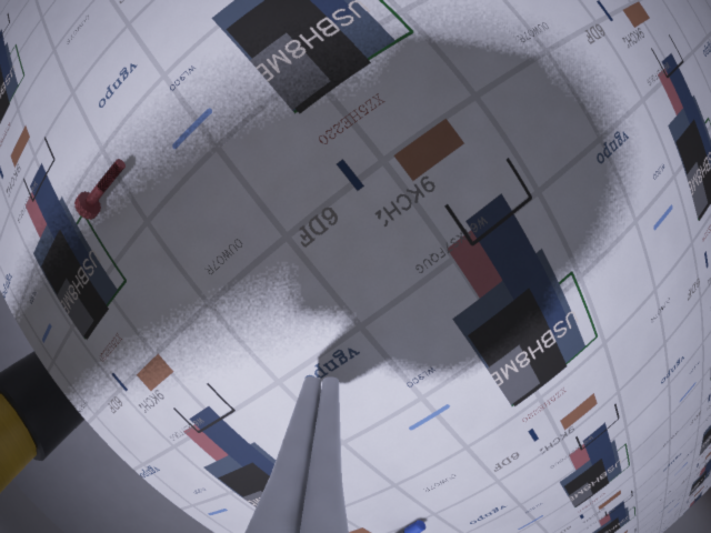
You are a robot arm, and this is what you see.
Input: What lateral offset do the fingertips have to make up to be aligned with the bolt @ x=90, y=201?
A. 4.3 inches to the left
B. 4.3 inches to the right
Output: A
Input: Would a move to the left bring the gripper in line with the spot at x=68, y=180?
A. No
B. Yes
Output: B
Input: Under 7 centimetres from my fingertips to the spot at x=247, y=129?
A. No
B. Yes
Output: A
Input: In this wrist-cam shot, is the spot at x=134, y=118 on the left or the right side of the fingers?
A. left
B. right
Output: A
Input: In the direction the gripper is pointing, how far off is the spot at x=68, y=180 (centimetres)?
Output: 1.1 centimetres
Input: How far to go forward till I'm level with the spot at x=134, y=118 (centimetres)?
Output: 0.8 centimetres
